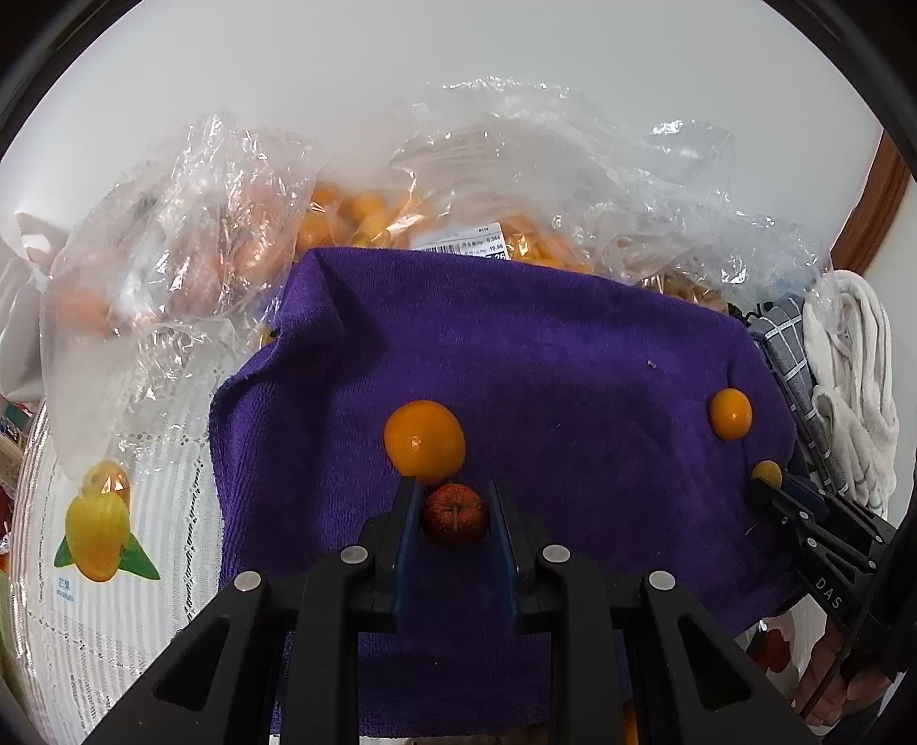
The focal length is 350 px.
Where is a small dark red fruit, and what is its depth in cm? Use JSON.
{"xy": [453, 516], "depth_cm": 10.5}
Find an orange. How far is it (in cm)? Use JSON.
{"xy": [424, 438], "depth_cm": 12.6}
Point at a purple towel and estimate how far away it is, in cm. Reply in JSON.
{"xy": [577, 386], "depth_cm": 18.6}
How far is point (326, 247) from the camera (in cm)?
16.5
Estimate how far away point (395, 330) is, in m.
0.184
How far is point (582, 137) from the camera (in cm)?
18.2
